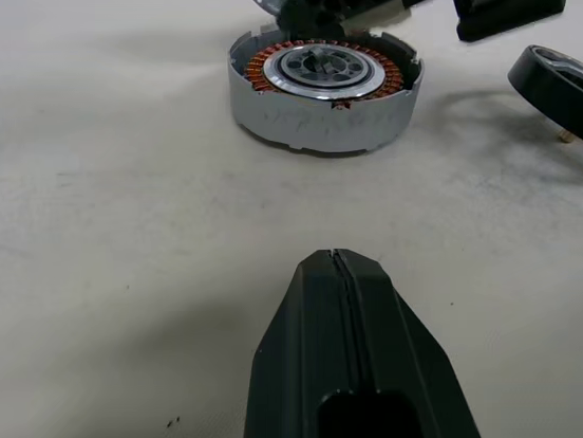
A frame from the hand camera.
Distance from camera: which is greater, the surface at column 106, row 244 or the motor housing near column 324, row 85?
=> The motor housing near column 324, row 85
What's the range from the camera to the surface at column 455, row 293?
=> 5.4 inches
Is it more than 12 inches from the camera to the spoked rotor near column 582, row 93?
=> Nope
What's the z-distance of the surface at column 135, row 397 from the camera?
=> 4.3 inches
Which one is deeper in the image, the surface at column 201, row 257 or the surface at column 312, row 117?
=> The surface at column 312, row 117
Quick one: depth of the surface at column 268, row 230?
=> 6.2 inches
Work out how far the spoked rotor near column 582, row 93 is from the motor housing near column 324, row 85.
=> 4.2 inches
Quick one: depth of the surface at column 87, row 160?
=> 7.2 inches
